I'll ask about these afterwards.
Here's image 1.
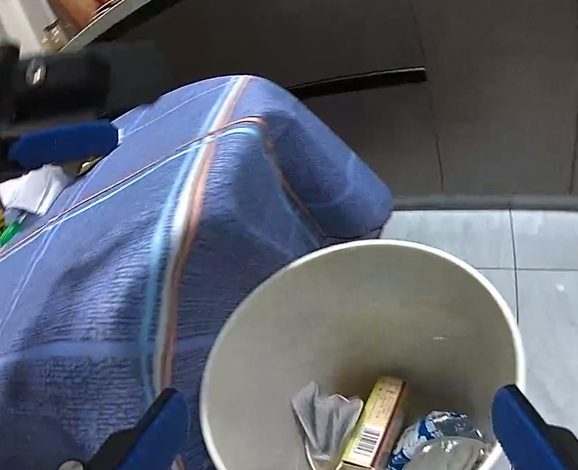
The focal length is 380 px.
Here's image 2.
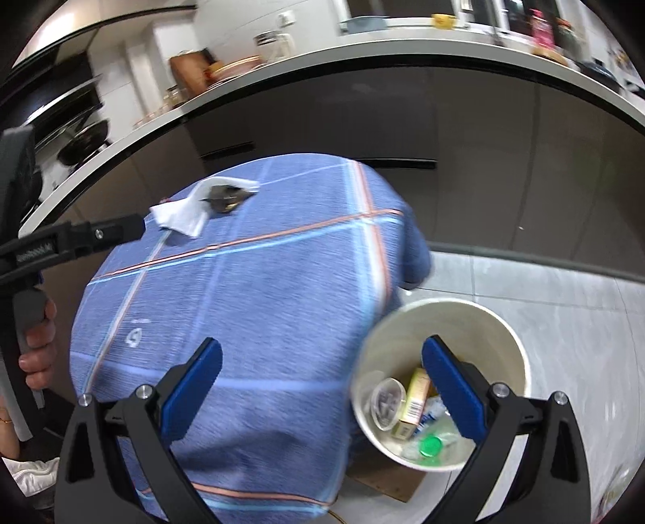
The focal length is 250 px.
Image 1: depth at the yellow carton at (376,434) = 11.6 inches.
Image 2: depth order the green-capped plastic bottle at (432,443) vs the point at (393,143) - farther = The point at (393,143).
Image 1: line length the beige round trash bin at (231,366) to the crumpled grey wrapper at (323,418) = 5.7 inches.
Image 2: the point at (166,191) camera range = 35.1 inches.
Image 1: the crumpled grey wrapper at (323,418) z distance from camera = 13.3 inches.
